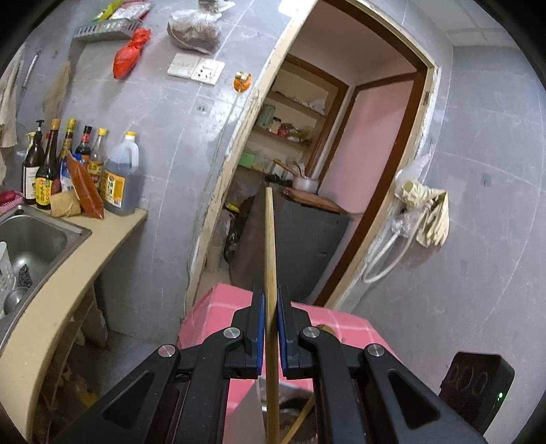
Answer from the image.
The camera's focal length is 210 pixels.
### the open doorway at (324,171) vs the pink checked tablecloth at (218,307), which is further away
open doorway

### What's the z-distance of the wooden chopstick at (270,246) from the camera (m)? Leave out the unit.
0.152

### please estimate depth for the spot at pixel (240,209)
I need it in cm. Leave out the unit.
176.9

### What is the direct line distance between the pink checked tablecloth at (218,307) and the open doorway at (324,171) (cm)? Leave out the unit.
171.2

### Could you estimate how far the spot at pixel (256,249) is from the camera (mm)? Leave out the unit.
1340

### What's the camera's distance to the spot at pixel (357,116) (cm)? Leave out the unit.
148.3

